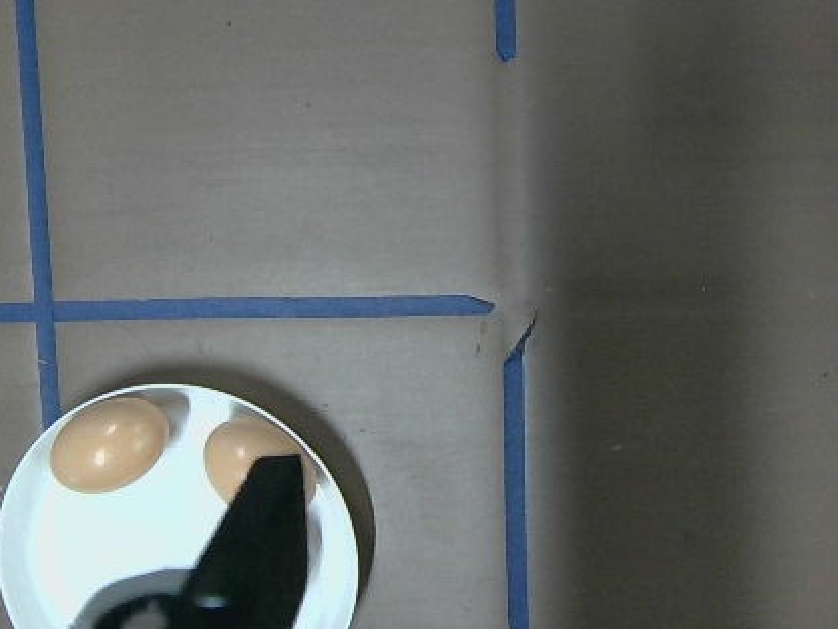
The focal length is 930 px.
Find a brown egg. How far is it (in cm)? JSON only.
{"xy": [107, 449], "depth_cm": 43.7}
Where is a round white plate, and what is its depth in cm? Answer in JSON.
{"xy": [67, 541], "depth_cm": 47.4}
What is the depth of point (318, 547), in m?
0.465
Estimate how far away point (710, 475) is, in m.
0.458
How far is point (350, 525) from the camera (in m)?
0.458
